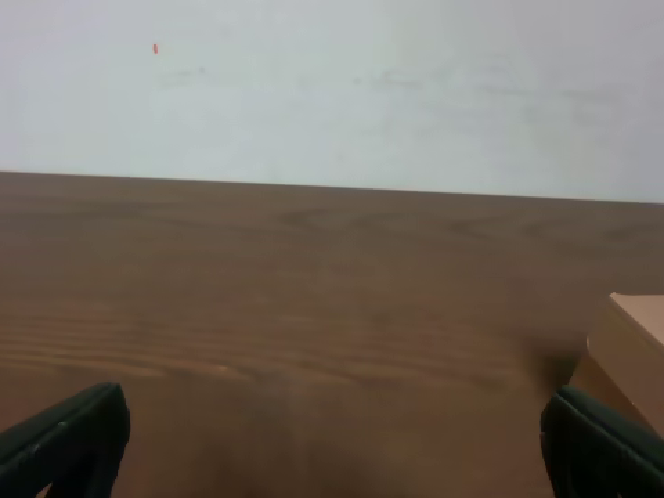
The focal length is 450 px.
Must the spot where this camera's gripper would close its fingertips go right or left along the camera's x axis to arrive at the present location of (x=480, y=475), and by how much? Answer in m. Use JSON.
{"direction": "right", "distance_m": 0.089}

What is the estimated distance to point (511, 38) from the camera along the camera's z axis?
521mm

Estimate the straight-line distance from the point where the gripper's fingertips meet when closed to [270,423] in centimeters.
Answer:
21.3

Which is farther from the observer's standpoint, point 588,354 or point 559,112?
point 559,112

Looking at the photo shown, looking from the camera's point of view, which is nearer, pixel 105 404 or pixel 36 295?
pixel 105 404

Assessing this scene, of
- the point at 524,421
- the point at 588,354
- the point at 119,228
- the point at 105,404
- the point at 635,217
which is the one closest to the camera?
the point at 105,404

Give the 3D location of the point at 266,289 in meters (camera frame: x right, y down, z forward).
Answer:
(-0.060, 0.038, 0.414)

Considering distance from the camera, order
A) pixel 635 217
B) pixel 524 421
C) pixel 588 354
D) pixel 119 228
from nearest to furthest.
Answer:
pixel 588 354 < pixel 524 421 < pixel 119 228 < pixel 635 217

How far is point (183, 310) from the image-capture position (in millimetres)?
383

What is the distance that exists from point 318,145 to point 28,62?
0.37m

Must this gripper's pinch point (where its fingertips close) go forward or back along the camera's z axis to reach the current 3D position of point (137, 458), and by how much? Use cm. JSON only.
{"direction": "forward", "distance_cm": 16.8}

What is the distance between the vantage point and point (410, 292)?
420 millimetres

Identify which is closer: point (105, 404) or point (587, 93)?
point (105, 404)

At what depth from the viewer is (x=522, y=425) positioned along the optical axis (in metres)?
0.30

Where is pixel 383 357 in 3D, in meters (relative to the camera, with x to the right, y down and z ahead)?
(0.040, 0.084, 0.346)

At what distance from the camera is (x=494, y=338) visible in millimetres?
369

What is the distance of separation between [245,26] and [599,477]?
0.56m

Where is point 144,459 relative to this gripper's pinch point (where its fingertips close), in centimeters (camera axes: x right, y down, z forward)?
(-11.0, 9.1, 16.8)

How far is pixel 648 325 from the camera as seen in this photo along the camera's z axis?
229 millimetres

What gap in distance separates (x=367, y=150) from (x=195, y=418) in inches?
16.18

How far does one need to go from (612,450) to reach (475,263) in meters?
0.41

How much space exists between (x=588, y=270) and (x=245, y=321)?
1.168ft

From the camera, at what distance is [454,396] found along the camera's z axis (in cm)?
31.5

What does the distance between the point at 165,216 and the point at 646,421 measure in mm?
484

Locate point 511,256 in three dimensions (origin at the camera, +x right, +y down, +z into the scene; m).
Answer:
(0.193, 0.008, 0.483)

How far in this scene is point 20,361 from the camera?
32.3cm

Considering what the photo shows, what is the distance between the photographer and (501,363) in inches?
13.62
